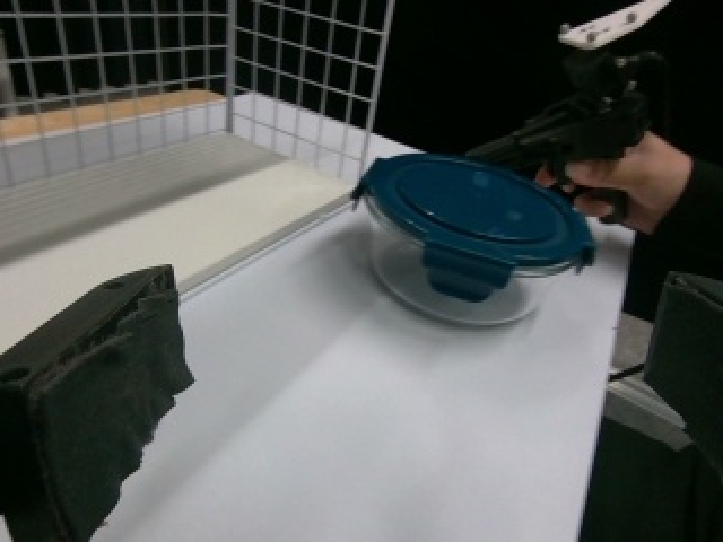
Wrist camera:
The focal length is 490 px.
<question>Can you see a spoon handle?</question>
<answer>No.</answer>
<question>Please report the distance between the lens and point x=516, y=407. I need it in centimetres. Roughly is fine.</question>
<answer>26 centimetres.</answer>
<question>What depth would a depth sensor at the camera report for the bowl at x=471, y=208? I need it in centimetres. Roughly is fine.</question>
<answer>30 centimetres.</answer>
